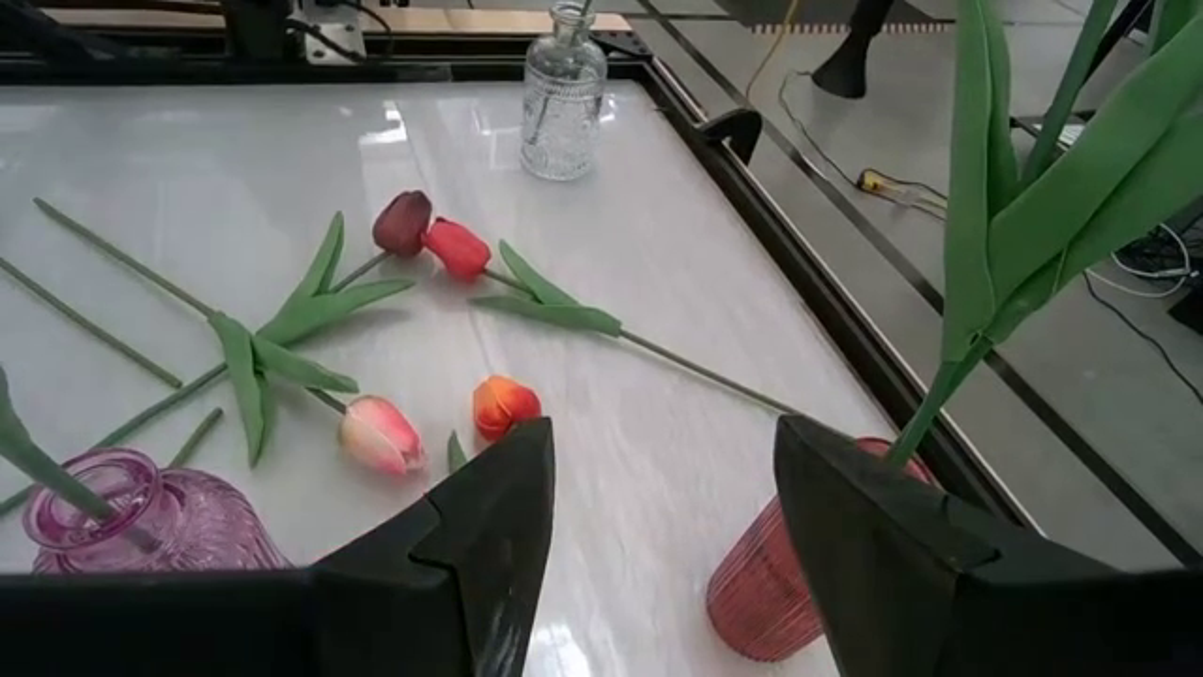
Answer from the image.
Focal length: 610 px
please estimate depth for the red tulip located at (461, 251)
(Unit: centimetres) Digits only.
40.3
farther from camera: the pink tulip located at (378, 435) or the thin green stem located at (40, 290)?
thin green stem
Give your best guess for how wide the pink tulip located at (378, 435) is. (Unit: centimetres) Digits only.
2.9
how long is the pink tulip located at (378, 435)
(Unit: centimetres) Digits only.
4.5
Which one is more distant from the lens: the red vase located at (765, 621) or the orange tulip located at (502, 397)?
orange tulip
